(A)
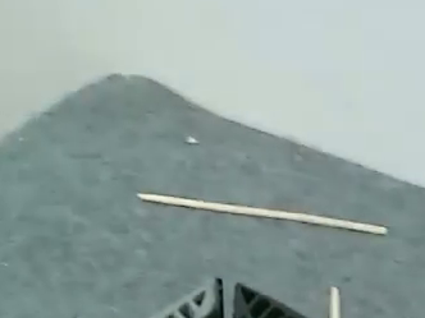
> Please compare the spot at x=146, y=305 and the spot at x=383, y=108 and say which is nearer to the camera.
the spot at x=146, y=305
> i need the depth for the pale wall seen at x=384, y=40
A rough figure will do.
0.40 m
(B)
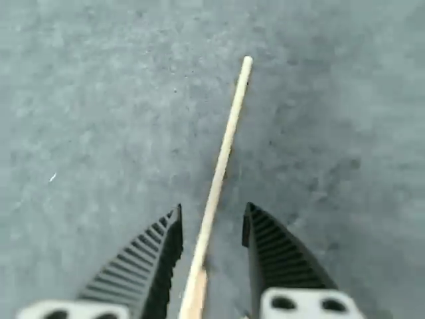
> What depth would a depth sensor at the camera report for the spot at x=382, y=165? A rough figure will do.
0.17 m
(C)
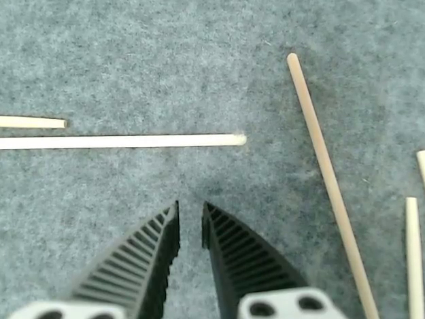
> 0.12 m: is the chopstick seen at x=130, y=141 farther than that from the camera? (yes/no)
yes
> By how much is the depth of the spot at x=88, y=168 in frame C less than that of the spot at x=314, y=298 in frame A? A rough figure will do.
0.18 m
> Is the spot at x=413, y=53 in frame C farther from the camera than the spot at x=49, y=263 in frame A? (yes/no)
no
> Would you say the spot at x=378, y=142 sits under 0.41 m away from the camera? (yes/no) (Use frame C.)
yes
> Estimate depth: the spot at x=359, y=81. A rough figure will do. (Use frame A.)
0.43 m
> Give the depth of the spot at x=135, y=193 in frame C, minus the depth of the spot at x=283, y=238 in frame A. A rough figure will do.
-0.22 m
